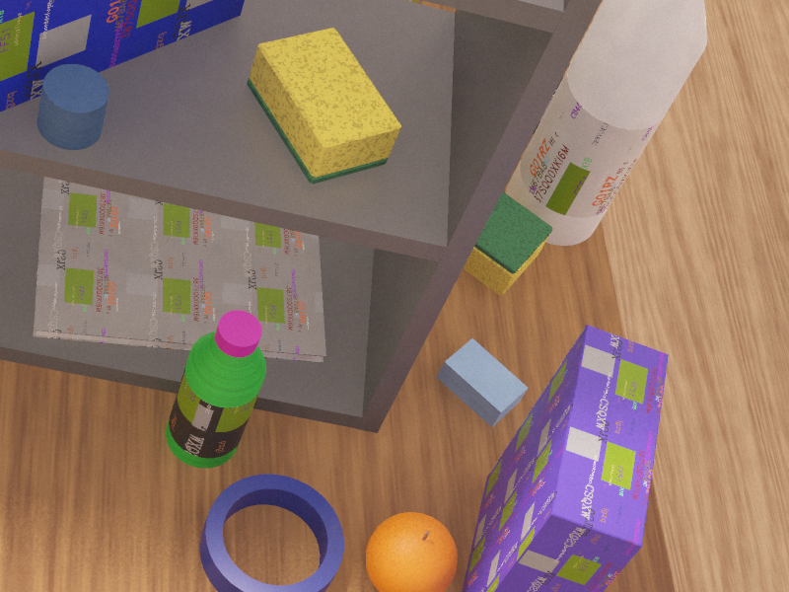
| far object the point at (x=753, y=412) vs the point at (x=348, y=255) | The point at (x=753, y=412). |
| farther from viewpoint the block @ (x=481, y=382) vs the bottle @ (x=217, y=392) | The block. |
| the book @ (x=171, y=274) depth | 4.0 feet. |
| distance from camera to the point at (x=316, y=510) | 3.7 feet. |
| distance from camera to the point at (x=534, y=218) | 4.4 feet. |
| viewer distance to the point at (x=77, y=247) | 4.0 feet. |
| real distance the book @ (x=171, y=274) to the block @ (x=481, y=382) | 0.8 feet. |
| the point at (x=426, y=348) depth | 4.2 feet. |
